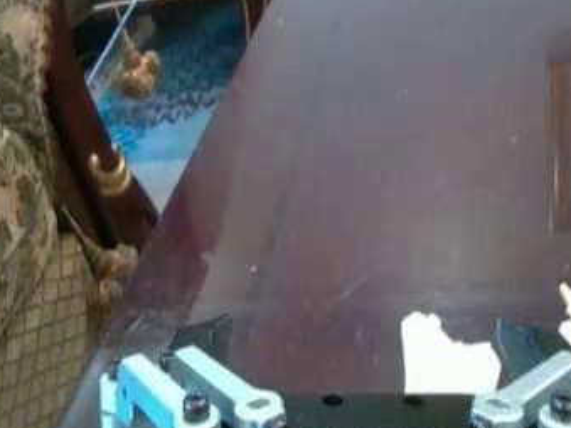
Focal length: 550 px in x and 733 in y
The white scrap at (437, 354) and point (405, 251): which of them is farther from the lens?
point (405, 251)
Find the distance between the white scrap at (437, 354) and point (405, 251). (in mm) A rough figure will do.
about 60mm
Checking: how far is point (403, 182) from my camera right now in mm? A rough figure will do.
about 335mm
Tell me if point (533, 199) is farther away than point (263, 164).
no
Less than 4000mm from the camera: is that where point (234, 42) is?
yes
